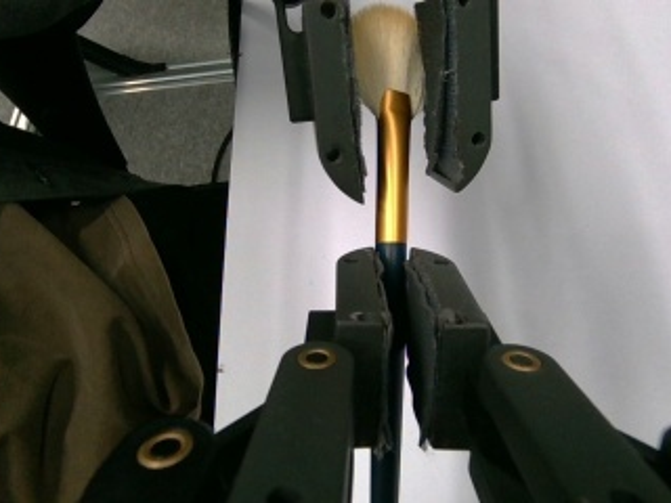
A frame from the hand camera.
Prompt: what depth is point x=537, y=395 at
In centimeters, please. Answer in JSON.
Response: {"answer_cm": 5.8}

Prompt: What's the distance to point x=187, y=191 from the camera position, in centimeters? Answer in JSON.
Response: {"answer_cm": 38.3}

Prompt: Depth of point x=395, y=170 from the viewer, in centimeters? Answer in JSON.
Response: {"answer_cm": 9.3}

